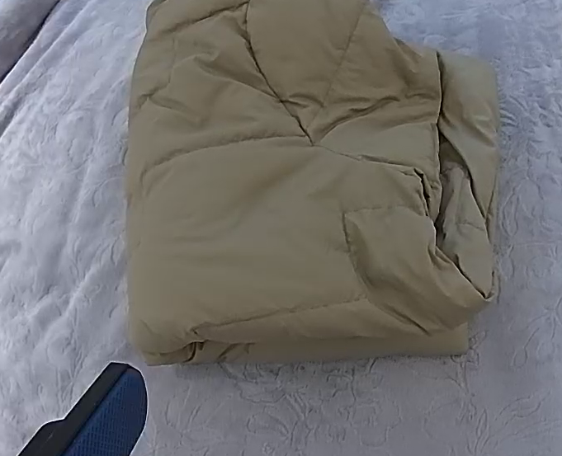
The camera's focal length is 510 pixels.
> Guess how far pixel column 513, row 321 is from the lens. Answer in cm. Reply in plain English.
The distance from the camera to pixel column 513, row 321 is 35.1cm.
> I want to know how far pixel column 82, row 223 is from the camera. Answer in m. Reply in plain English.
From the lens, pixel column 82, row 223 is about 0.514m away.
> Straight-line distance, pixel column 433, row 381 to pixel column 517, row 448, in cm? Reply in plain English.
Straight-line distance, pixel column 433, row 381 to pixel column 517, row 448: 8.2cm.
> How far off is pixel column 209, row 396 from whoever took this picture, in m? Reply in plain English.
Seen from the camera, pixel column 209, row 396 lies at a depth of 0.394m.
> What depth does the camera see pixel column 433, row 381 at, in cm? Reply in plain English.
The z-distance from the camera to pixel column 433, row 381 is 35.3cm.
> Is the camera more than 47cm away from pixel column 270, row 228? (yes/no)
No.
